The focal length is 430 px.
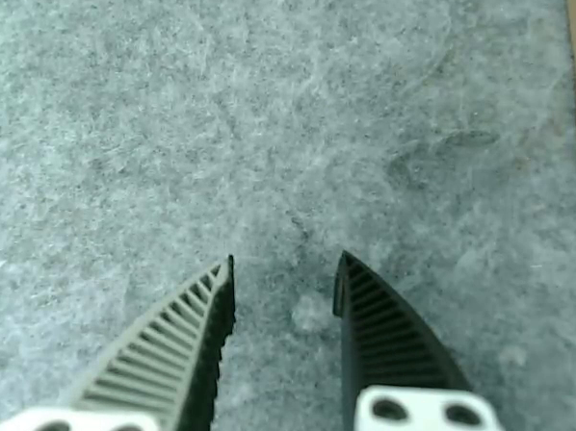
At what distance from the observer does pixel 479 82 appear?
0.154 metres

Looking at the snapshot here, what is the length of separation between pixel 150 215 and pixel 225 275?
0.045 metres

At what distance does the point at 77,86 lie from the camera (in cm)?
15.9

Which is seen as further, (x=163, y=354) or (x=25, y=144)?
(x=25, y=144)

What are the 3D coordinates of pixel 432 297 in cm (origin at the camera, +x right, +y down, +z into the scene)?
(4.6, 2.6, 13.7)

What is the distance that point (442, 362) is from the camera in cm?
8.9

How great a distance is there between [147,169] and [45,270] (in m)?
0.047

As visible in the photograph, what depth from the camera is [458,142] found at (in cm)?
14.8

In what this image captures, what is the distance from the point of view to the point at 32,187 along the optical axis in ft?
0.495

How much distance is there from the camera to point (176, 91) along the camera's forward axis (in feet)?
0.513

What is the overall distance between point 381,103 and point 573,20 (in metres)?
0.076

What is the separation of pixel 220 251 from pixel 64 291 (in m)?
0.053

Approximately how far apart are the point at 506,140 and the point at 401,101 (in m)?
0.037

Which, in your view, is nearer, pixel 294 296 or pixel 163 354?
pixel 163 354

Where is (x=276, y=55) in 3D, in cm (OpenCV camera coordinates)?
(-0.4, -5.8, 15.8)

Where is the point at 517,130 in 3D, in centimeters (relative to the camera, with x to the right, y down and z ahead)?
(7.8, -2.9, 14.9)

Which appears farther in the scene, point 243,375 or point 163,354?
point 243,375

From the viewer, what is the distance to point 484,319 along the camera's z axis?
135 mm

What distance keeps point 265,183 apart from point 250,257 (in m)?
0.026

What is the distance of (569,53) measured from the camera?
0.155 m

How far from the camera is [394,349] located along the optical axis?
0.310 feet
